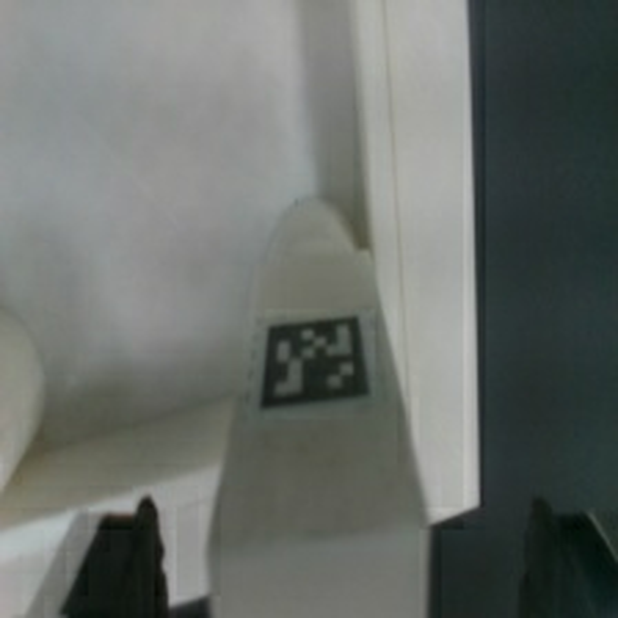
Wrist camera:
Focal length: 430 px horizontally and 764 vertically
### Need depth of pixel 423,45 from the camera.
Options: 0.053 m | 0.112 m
0.112 m

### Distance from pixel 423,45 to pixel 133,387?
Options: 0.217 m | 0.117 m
0.117 m

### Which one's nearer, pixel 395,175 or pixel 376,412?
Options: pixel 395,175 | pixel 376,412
pixel 376,412

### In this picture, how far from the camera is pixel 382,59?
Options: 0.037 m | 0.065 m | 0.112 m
0.112 m

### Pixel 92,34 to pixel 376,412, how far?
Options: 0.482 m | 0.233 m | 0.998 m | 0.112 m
0.112 m

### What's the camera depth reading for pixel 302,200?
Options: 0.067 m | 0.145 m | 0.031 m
0.145 m

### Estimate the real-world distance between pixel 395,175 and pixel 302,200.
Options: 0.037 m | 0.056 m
0.037 m

